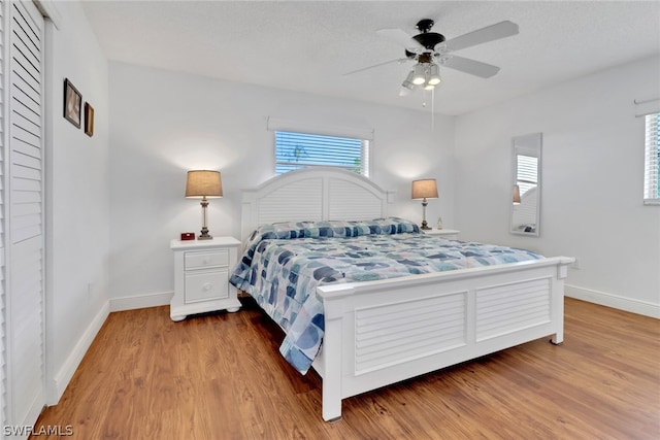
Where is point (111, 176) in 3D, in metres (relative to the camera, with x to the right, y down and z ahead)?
(-2.06, -0.41, 3.08)

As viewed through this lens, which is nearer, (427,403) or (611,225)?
(427,403)

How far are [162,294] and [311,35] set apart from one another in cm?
280

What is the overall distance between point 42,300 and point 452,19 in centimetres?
301

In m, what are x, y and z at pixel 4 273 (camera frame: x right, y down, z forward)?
(-1.24, 0.20, 1.24)

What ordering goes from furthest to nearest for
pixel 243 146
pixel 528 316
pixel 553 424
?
pixel 243 146 → pixel 528 316 → pixel 553 424

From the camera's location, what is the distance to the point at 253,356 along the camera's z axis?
222 centimetres

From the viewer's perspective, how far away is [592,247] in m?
3.38

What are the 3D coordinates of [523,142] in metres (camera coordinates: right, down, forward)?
(2.37, -0.95, 3.99)

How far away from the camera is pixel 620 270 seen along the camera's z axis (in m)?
3.17

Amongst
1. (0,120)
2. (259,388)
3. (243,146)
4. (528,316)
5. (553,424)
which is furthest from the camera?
(243,146)

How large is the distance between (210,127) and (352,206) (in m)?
1.83

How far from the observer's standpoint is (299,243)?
282 centimetres

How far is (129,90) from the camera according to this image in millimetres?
3119

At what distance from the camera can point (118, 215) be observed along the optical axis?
10.2 ft

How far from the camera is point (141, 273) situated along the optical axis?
10.6 ft

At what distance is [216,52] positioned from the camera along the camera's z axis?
2.85 meters

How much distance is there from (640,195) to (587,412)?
2.43 metres

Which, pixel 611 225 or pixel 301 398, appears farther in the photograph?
pixel 611 225

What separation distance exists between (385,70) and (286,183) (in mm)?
1565

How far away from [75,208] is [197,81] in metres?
1.88

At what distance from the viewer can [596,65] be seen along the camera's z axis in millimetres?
3121

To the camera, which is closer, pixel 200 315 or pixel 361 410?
pixel 361 410
